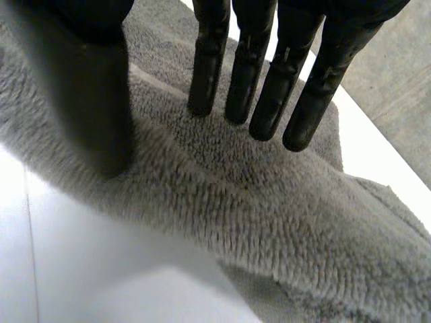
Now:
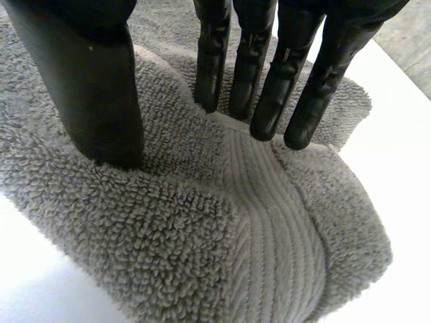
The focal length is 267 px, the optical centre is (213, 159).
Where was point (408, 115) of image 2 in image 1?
[381, 171]
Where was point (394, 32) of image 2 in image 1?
[363, 81]
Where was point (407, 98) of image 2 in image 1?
[378, 151]
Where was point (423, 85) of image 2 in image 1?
[391, 136]
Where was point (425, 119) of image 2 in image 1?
[397, 175]
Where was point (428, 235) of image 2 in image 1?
out of view
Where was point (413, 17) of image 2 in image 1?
[379, 69]
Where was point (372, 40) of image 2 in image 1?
[341, 87]
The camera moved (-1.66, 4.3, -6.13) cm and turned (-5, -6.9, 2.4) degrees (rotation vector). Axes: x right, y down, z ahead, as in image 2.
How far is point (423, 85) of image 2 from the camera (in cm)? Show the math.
In image 1: (391, 136)
Lens distortion: small
Without the rotation = (391, 136) rotated by (5, 6.9, -2.4) degrees = (443, 100)
Disparity in x = 443 - 423 = 20 px
Pixels from centre = 443 - 213 = 230 px
Depth = (focal length * move right - pixels from centre * move ahead) / disparity = (267 * (-1.66) - 230 * (-6.13)) / 20 = (-443.22 - (-1409.9)) / 20 = 966.68 / 20 = 48.3 cm
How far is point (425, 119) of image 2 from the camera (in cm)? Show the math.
In image 1: (397, 175)
Lens distortion: small
Without the rotation = (397, 175) rotated by (5, 6.9, -2.4) degrees = (449, 143)
Disparity in x = 449 - 425 = 24 px
Pixels from centre = 449 - 213 = 236 px
Depth = (focal length * move right - pixels from centre * move ahead) / disparity = (267 * (-1.66) - 236 * (-6.13)) / 24 = (-443.22 - (-1446.68)) / 24 = 1003.46 / 24 = 41.8 cm
